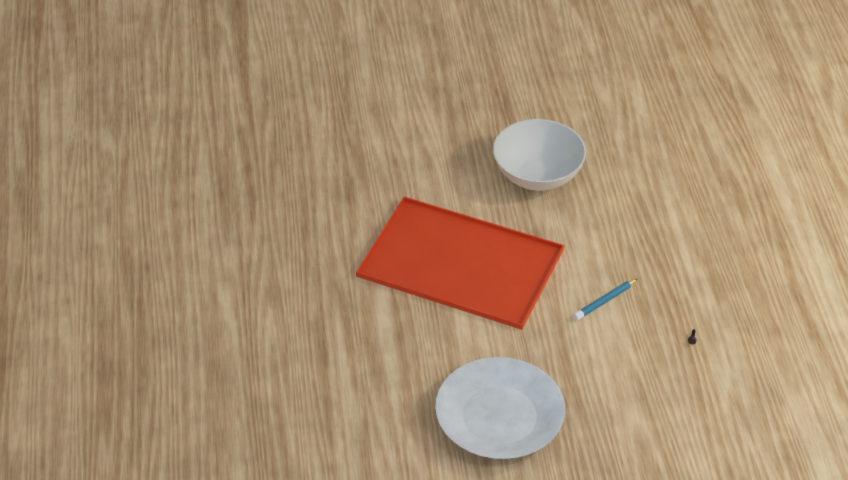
the depth at the marker located at (603, 299) in m? Leave out the unit. Answer: 2.82
If I'm looking through this camera, how far away is the tray located at (461, 262) in m? Leave out the unit. Answer: 2.89
please estimate depth for point (15, 192)
Report lengths in m. Leave out the unit. Answer: 3.01
what is distance of the bowl located at (539, 153) to the camera
Report lengths in m. Leave out the unit. Answer: 3.07
how far the bowl located at (539, 153) from the marker located at (603, 299)
Report lengths in m. Leave out the unit. Answer: 0.37
Depth estimate for point (496, 317), please. Report lengths in m. Leave out the unit. Answer: 2.79
Compute the norm of the vector from the tray located at (461, 262) to the plate located at (500, 407). Report lengths in m. Leave out the unit. Answer: 0.32
